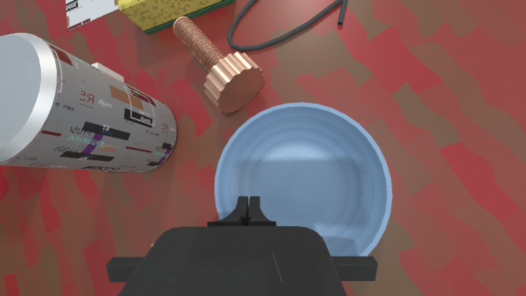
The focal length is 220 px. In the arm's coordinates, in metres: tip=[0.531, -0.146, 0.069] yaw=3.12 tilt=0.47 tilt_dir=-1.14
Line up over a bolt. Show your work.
Bolt: at (227, 75)
Going straight down, the gripper lands at: (256, 205)
Offset right in the image ≈ -0.012 m
Offset up in the image ≈ 0.096 m
Image right, in the arm's axes = (cos(yaw), sin(yaw)) = (cos(3.12), sin(3.12)) = (-1.000, 0.022)
Image up, in the arm's axes = (-sin(yaw), cos(yaw)) = (-0.022, -1.000)
Move = offset right × image right + offset up × image up = -0.012 × (-1.000, 0.022) + 0.096 × (-0.022, -1.000) = (0.010, -0.096) m
New position = tip + move = (0.531, -0.146) + (0.010, -0.096) = (0.541, -0.242) m
Length of the move = √(0.010² + (-0.096)²) = 0.097 m
Lined up already (within 0.02 m)? 0.097 ≥ 0.02, so no
